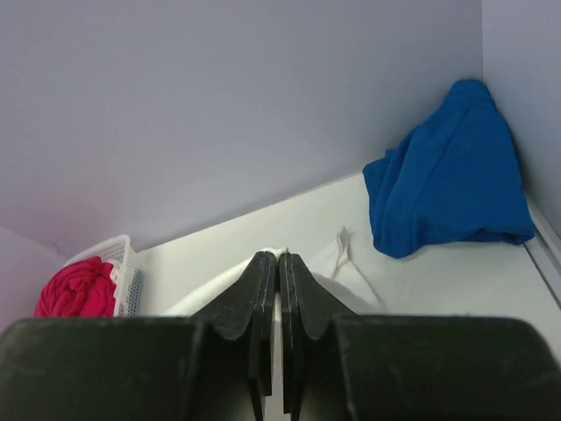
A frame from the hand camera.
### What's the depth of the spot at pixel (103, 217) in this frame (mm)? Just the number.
913

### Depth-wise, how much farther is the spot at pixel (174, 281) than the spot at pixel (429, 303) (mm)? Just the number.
311

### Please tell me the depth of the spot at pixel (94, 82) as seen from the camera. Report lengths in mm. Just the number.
611

